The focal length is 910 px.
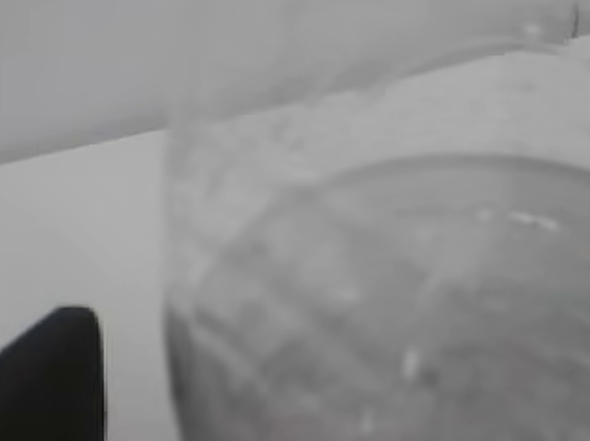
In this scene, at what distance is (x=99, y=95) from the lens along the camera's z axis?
0.37 meters

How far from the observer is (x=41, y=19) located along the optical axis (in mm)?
342

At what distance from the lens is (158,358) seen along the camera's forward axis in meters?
0.27

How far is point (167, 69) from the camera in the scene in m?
0.38

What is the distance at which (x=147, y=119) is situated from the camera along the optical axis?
0.39 m

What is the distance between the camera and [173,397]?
0.847ft

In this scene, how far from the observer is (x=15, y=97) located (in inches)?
13.92
